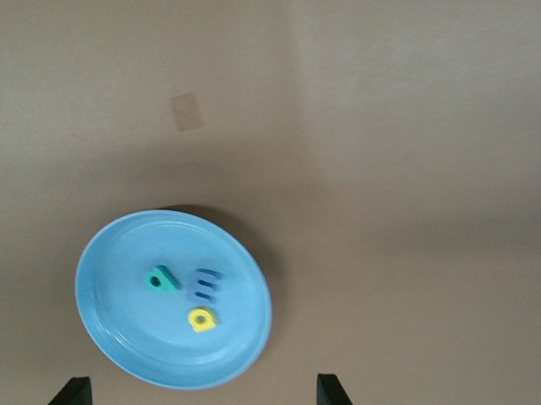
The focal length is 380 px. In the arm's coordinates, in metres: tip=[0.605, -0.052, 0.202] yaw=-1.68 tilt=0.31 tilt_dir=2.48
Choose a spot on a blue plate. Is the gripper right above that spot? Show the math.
Blue plate: pixel (110, 333)
Where the gripper would land: (256, 228)
Gap right in the image: about -0.155 m
Gap up in the image: about -0.119 m
Image right, in the arm's axes = (cos(yaw), sin(yaw)) = (cos(-1.68), sin(-1.68)) = (-0.109, -0.994)
Image up, in the arm's axes = (-sin(yaw), cos(yaw)) = (0.994, -0.109)
Move = gap right * image right + gap up * image up = -0.155 * (-0.109, -0.994) + (-0.119) * (0.994, -0.109) = (-0.101, 0.167) m
Goal = tip + move = (0.605, -0.052) + (-0.101, 0.167) = (0.504, 0.115) m
Distance to move = sqrt((-0.101)^2 + 0.167^2) = 0.195 m
Lined up (within 0.02 m)? 0.195 >= 0.02, so no
